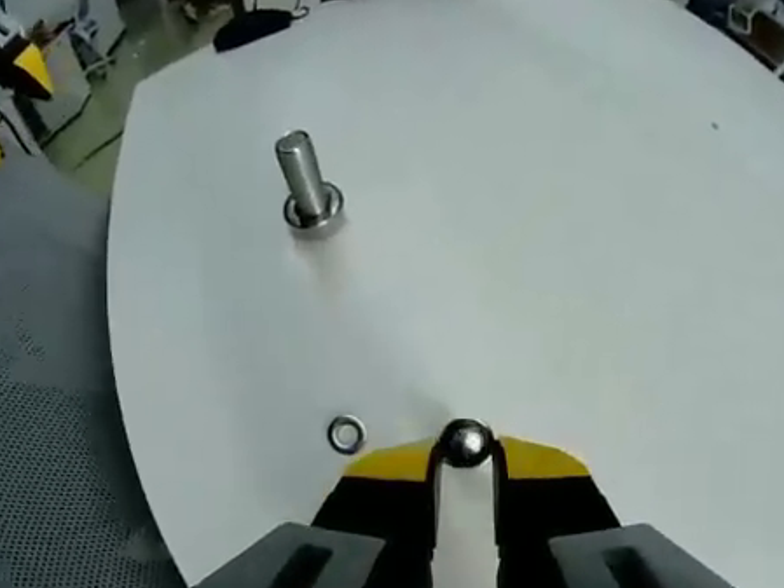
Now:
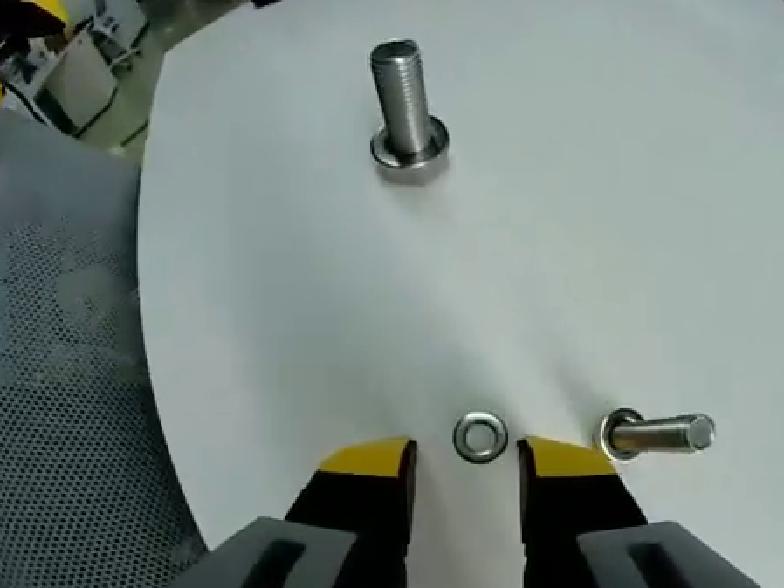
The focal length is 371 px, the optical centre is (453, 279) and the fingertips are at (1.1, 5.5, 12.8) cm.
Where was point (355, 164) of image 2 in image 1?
[276, 221]
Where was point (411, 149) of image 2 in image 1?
[313, 212]
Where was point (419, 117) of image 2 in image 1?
[317, 190]
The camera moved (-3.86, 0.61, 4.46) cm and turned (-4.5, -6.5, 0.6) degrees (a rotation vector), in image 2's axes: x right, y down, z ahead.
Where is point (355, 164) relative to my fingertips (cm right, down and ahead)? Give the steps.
In image 1: (276, 221)
Lens distortion: too large to triangulate
Estimated depth ≈ 18.4 cm
Right of the camera ≈ -5.2 cm
Down from the camera ≈ -6.0 cm
Offset = (right, down, depth) − fingertips = (-5.2, -6.0, 18.4) − (1.1, 5.5, 12.8) = (-6.3, -11.5, 5.6) cm
Is that point where the fingertips would close? no
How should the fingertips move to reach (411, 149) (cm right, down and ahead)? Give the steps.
In image 1: (313, 212)
Lens distortion: too large to triangulate
Estimated depth ≈ 15.9 cm
Right of the camera ≈ -1.9 cm
Down from the camera ≈ -5.9 cm
Offset = (right, down, depth) − fingertips = (-1.9, -5.9, 15.9) − (1.1, 5.5, 12.8) = (-3.0, -11.4, 3.1) cm
Is that point where the fingertips would close? no
